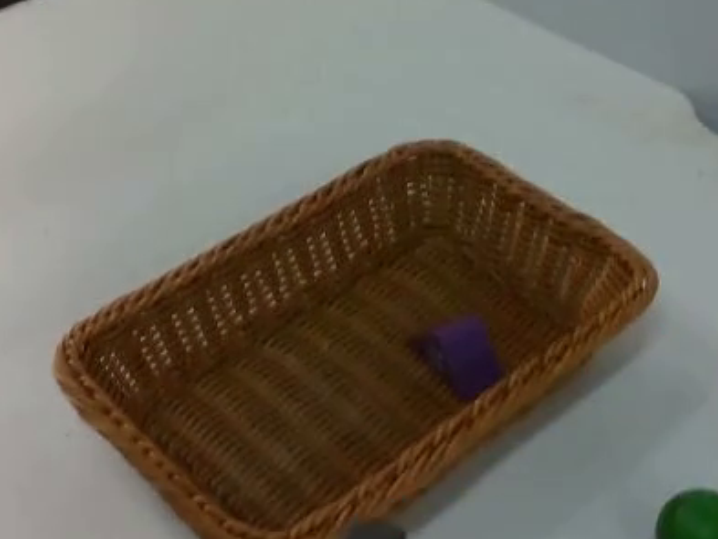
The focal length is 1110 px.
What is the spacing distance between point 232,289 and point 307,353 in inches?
2.25

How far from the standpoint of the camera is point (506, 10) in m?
0.978

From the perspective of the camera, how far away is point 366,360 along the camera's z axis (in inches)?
25.31

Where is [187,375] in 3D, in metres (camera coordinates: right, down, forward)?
(-0.097, 0.060, 0.633)

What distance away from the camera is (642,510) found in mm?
568

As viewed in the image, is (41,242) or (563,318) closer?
(563,318)

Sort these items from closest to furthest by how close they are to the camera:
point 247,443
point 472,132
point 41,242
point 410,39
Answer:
point 247,443 → point 41,242 → point 472,132 → point 410,39

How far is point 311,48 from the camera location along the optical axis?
0.931 meters

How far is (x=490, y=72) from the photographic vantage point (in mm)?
901

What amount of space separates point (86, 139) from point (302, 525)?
438mm

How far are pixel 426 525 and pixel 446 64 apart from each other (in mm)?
457

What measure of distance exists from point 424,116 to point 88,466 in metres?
0.392

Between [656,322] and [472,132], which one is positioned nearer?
[656,322]

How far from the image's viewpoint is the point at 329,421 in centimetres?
60.8

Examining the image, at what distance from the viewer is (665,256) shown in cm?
72.3

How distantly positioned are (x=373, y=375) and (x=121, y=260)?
198 mm

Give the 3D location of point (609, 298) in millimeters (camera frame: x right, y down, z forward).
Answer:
(142, 17, 629)

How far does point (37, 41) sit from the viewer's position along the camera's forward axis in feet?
3.092

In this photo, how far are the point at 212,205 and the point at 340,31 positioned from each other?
25.6 cm

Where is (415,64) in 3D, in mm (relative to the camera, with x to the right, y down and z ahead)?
(46, -167, 910)

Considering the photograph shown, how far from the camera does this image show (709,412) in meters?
0.620

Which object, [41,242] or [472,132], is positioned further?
[472,132]

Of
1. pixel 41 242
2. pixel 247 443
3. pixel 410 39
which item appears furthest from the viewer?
pixel 410 39
